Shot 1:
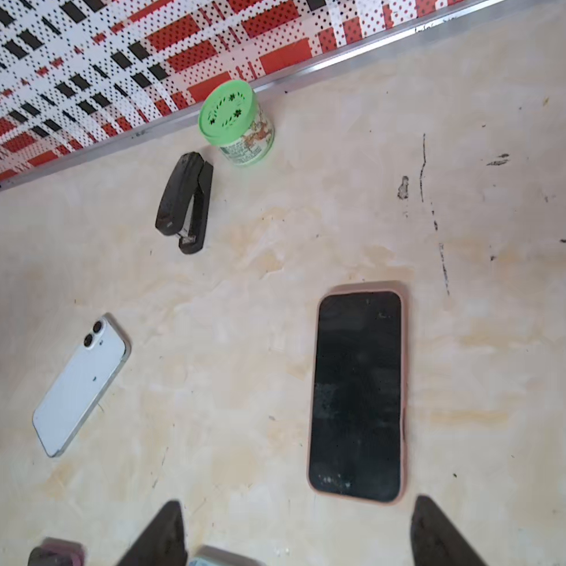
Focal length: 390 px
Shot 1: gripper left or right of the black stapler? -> right
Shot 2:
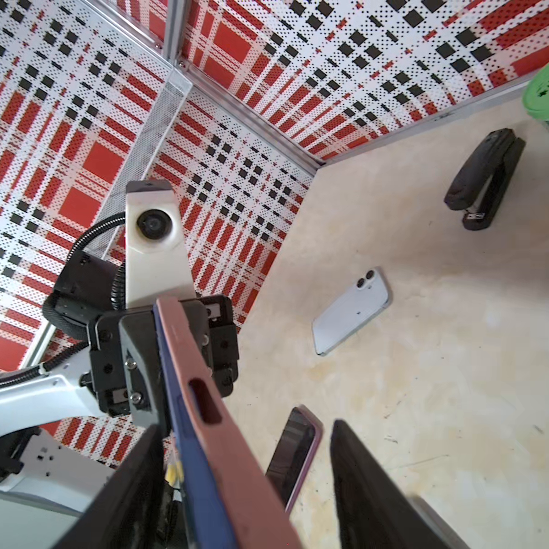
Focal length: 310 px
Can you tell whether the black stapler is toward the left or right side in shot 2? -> right
